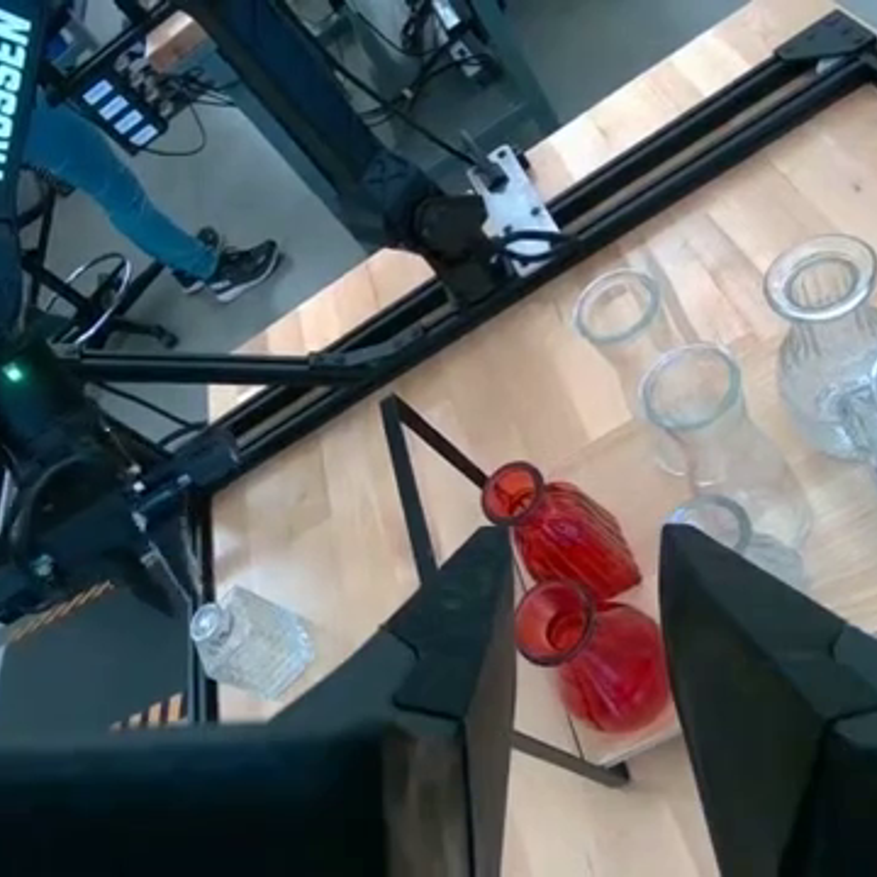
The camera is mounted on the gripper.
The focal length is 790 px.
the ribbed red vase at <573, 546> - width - 5.6 centimetres.
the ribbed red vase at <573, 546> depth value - 43.2 centimetres.
